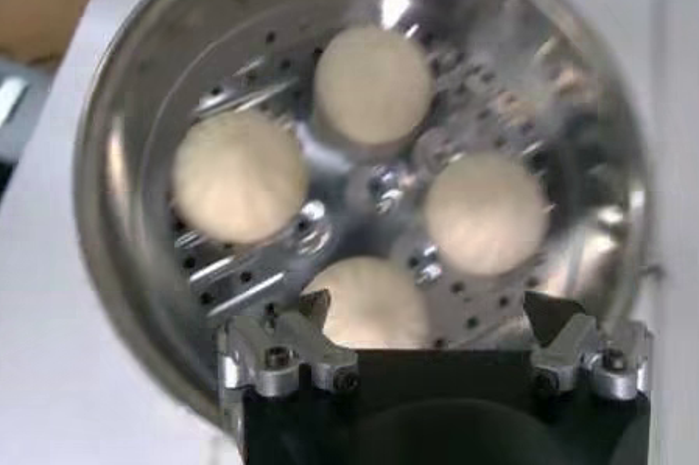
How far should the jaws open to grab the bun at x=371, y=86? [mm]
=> 74 mm wide.
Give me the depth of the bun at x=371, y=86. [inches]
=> 12.0 in from the camera.
